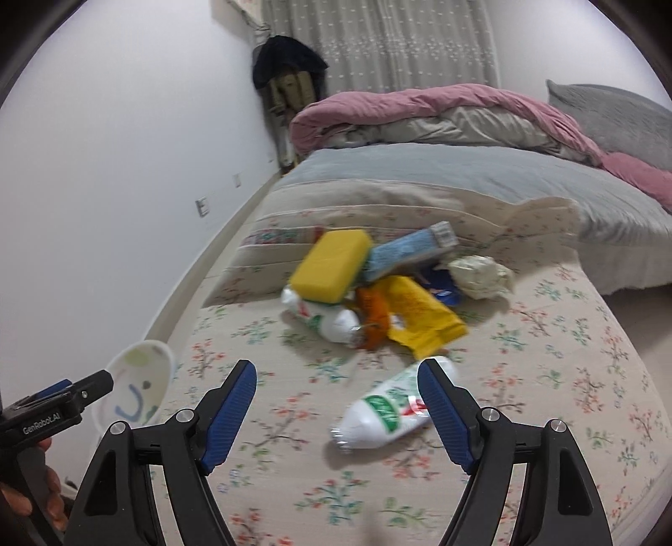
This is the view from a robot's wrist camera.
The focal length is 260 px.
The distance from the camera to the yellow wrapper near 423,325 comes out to 25 cm.
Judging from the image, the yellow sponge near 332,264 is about 9 cm long.
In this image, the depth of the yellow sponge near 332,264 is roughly 26 cm.
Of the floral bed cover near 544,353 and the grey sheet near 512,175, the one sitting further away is the grey sheet.
